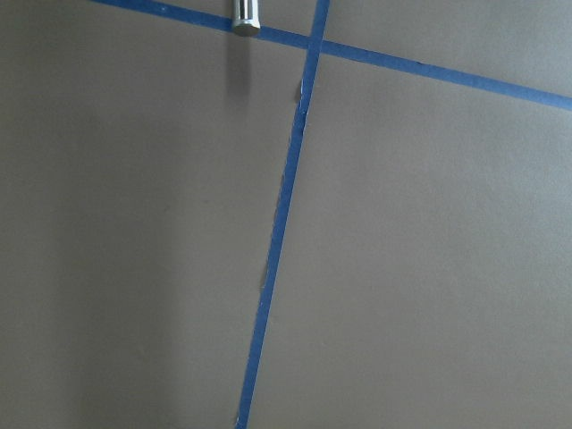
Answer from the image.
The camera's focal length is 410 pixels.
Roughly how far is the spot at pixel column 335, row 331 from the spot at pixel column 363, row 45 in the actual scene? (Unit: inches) Approx. 9.5 inches.
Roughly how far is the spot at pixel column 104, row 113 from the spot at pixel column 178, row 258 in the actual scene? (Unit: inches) Approx. 5.0 inches.
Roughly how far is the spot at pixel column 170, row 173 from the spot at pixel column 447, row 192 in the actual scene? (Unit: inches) Approx. 9.2 inches.
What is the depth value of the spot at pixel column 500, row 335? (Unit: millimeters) Approx. 380 millimeters.
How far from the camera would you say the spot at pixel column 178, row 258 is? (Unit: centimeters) Approx. 33.9 centimeters.
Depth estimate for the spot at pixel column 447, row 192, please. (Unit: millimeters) Approx. 357 millimeters.
